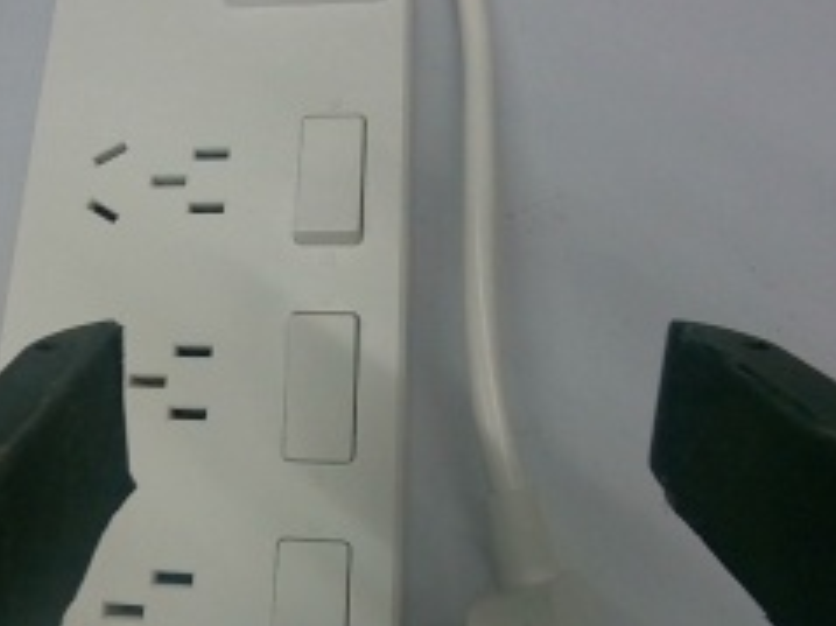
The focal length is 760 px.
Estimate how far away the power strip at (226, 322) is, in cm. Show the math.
Actual span ≈ 8.5 cm
Opposite edges: (10, 318), (405, 326)
Span in pixels = √((405 - 10)² + (326 - 318)²) = 395 px
Distance from the camera = focal length × actual span / span in pixels = 760 × 8.5 / 395 = 16.4 cm
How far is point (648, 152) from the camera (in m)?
0.177
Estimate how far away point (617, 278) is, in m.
0.170
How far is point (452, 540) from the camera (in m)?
0.161
